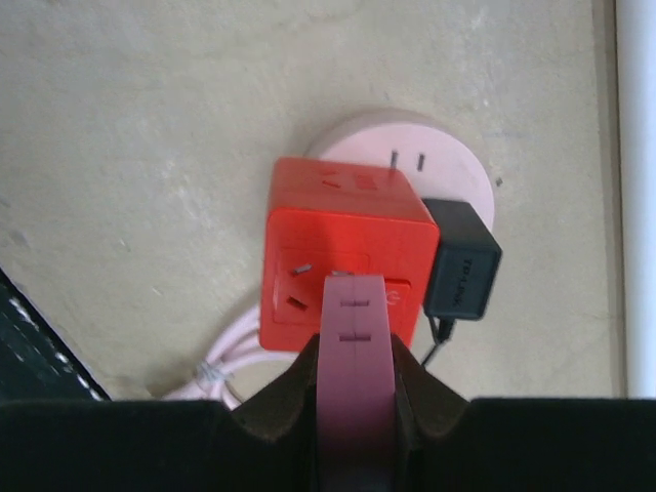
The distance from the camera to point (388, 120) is 0.199 m.
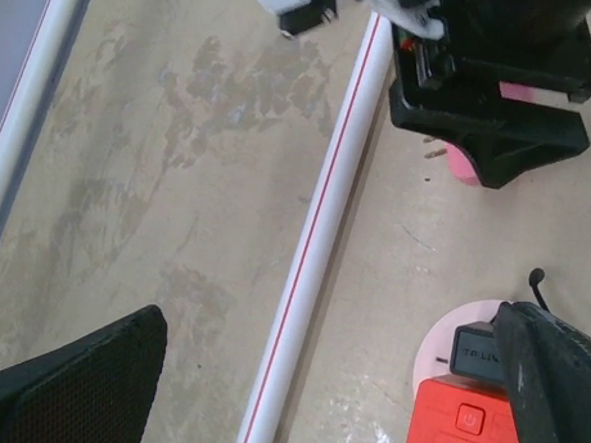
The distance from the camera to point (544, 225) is 0.344 m.
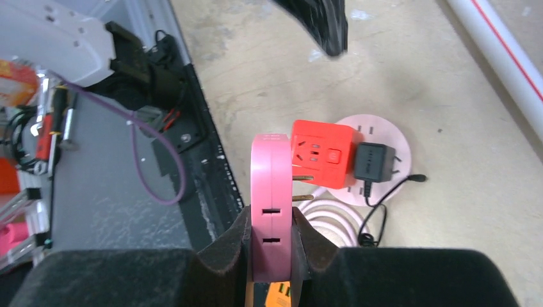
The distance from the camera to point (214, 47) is 0.436 m.
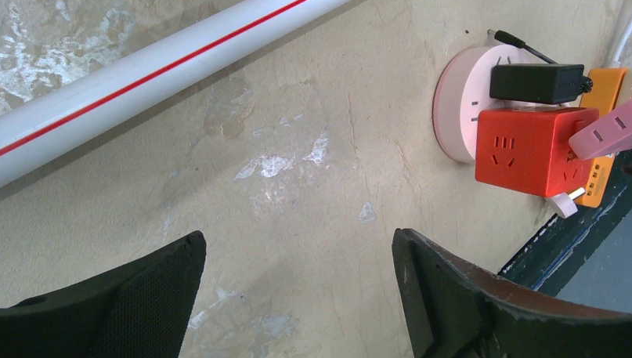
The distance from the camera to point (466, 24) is 0.281 m.
